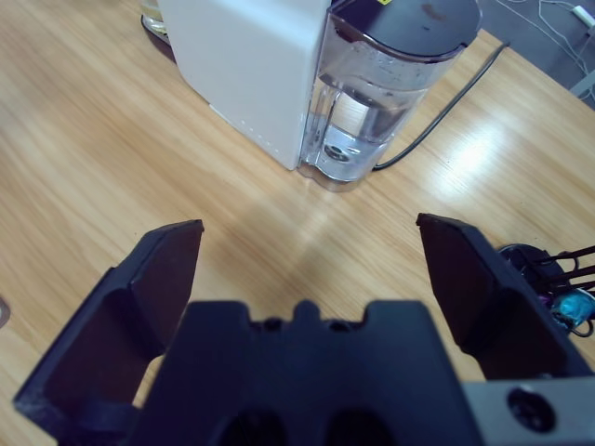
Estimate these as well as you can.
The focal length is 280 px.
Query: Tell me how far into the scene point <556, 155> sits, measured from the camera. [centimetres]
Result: Point <556, 155> sits about 37.3 centimetres away.
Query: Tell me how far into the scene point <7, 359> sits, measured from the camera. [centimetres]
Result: Point <7, 359> sits about 21.3 centimetres away.
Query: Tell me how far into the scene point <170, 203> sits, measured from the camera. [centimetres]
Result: Point <170, 203> sits about 27.6 centimetres away.
